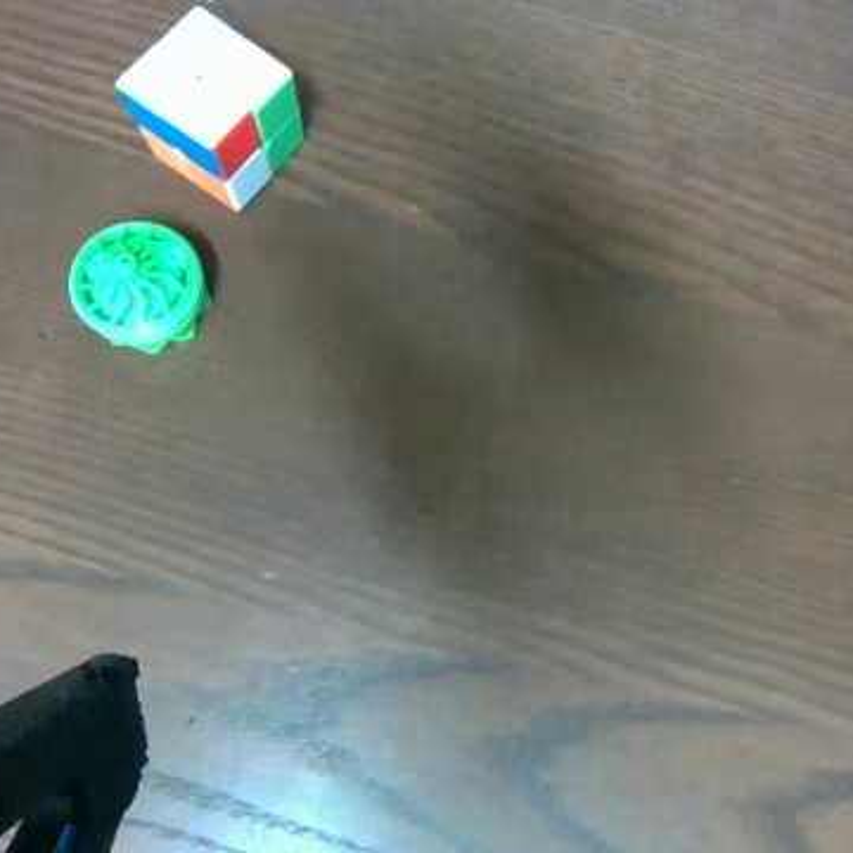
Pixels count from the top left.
To bring the colourful cube located at (204, 91) to the horizontal middle of the image, push it to the right.
In the camera's frame, moving the green round toy located at (138, 287) to where the colourful cube located at (204, 91) is takes 0.03 meters to the right, 0.08 meters up and 0.00 meters back.
